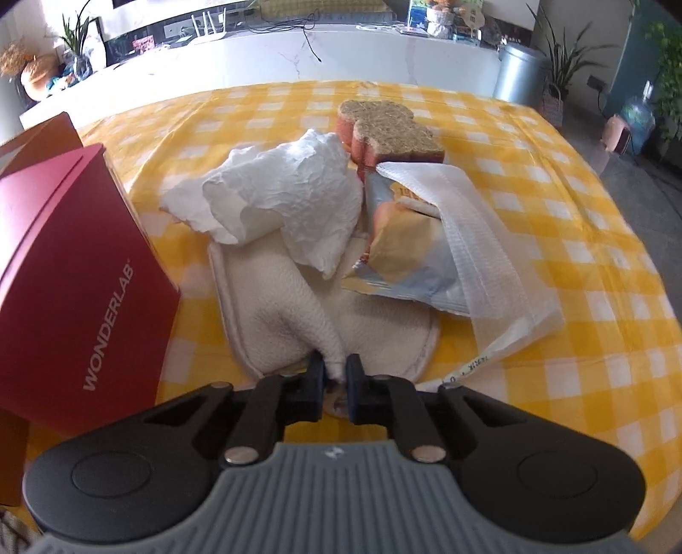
> Is the spot at pixel column 380, row 334 located more distant from the camera compared to the spot at pixel column 110, row 184? (Y/N)
Y.
> What depth does the camera see the spot at pixel column 541, row 108 at, in cm?
117.5 cm.
> Quick sanity check: the spot at pixel column 73, row 215 more than 20 cm out from the camera? (Y/N)
N.
> When you look at this picture and think about how far things are from the camera, which would you say is nearer, the spot at pixel column 497, row 347 or the spot at pixel column 365, row 128?
The spot at pixel column 497, row 347.
> Under 8.1 cm from the camera, the spot at pixel column 378, row 186? (Y/N)
N.
